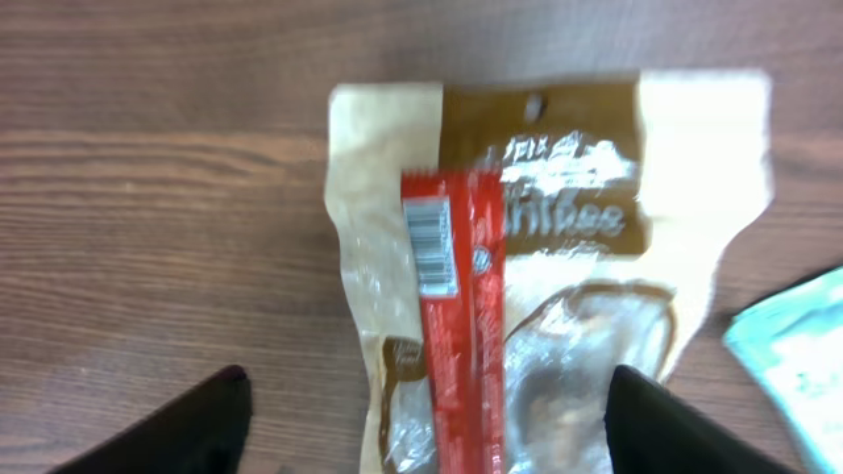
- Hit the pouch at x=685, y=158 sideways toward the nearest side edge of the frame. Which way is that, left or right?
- right
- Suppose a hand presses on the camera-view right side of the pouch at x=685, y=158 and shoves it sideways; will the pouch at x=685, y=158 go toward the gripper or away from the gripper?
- toward the gripper
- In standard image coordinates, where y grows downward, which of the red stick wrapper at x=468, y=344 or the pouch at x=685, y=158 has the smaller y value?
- the pouch
